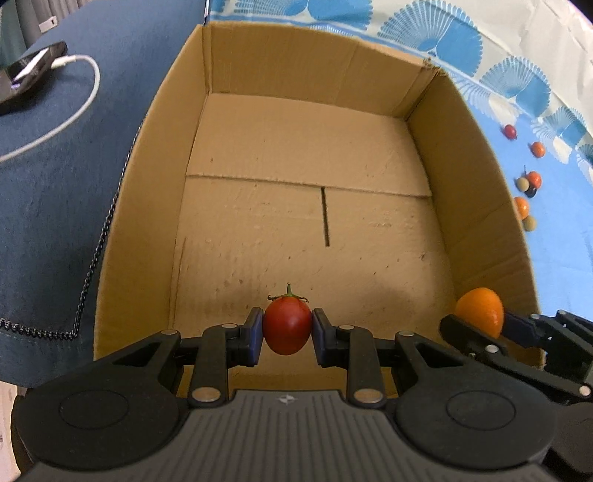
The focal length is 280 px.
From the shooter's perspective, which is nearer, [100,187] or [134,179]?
[134,179]

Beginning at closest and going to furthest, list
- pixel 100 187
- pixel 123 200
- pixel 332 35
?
pixel 123 200
pixel 100 187
pixel 332 35

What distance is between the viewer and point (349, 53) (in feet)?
0.79

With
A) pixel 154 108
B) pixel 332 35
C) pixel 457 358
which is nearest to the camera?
pixel 457 358

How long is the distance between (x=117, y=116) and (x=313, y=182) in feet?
0.68

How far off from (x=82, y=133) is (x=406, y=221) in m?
0.31

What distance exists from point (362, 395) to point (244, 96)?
331 mm

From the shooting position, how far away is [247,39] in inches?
8.92

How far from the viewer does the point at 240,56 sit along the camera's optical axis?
0.808 feet

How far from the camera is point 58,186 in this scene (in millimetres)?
144

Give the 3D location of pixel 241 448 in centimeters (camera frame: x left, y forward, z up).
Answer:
(0.9, 4.3, -3.9)

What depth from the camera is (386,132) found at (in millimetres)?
312

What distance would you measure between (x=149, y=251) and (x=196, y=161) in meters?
0.12

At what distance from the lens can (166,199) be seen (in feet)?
0.64

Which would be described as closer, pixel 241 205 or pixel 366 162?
pixel 241 205

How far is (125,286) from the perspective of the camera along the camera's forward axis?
0.13 metres

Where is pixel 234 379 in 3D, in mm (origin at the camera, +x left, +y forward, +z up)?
(42, 193, -102)

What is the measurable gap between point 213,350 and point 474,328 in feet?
0.47

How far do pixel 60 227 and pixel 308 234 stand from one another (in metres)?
0.21

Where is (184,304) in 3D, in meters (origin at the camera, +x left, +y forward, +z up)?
(0.083, 0.204, -0.045)

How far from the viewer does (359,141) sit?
0.30 metres

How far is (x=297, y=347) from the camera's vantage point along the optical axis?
0.13m

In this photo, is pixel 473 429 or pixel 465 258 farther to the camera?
pixel 465 258
